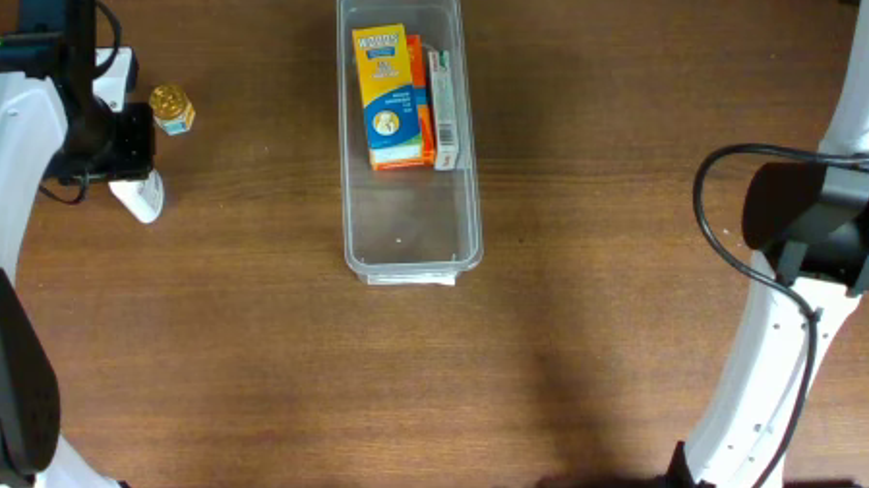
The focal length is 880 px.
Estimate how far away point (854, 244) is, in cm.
58.8
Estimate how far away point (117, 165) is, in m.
0.780
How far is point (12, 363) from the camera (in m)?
0.457
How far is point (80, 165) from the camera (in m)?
0.764
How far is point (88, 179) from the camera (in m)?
0.785
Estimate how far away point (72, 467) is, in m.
0.601
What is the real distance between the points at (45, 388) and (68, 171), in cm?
31.3
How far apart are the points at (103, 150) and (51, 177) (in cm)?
6.4
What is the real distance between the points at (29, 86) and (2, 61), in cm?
4.0
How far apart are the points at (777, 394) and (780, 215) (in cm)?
14.6
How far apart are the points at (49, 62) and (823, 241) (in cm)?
52.9
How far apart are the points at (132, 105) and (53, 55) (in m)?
0.189
